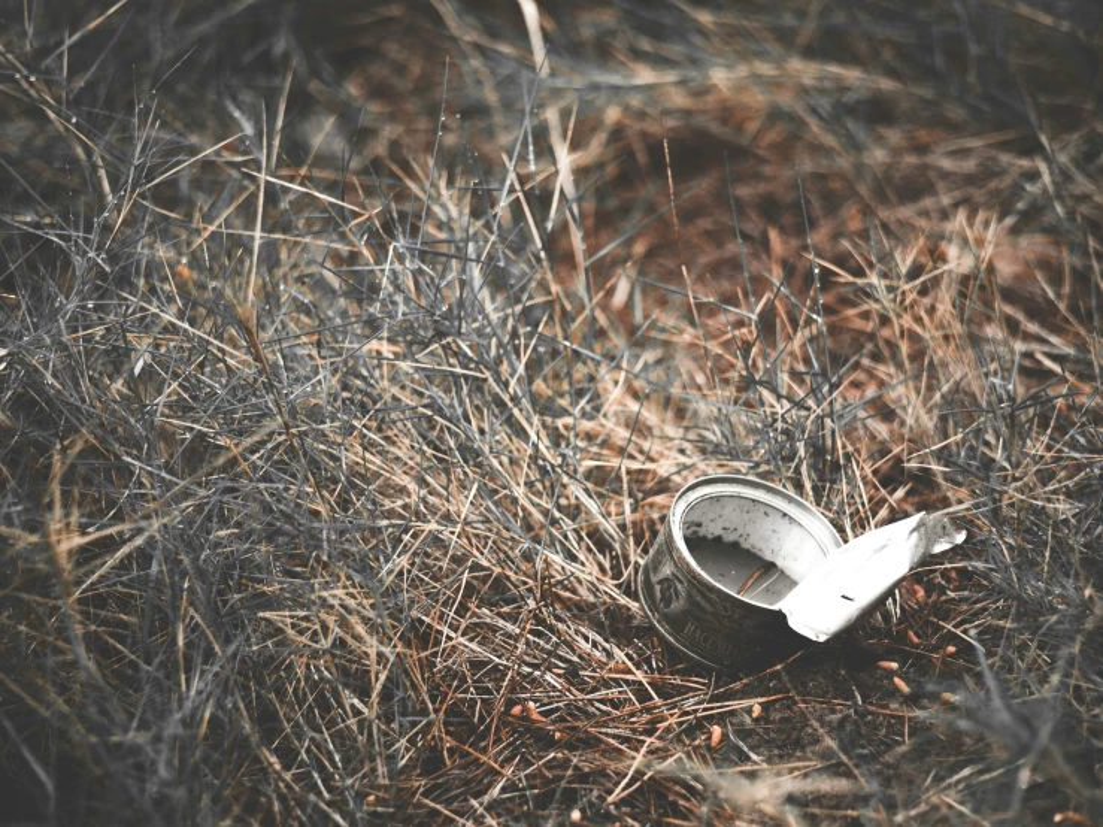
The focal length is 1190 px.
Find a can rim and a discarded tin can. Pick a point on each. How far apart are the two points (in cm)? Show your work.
Can rim: at (758, 496), depth ≈ 53.4 cm
Discarded tin can: at (767, 570), depth ≈ 54.6 cm
Gap across the image ≈ 3.6 cm
Depth gap = 54.6 - 53.4 = 1.2 cm
Total distance = √(gap across the image² + depth gap²) = √(3.6² + 1.2²) = 3.8 cm
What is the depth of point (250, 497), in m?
0.51
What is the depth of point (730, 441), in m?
0.58
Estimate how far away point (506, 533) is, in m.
0.55
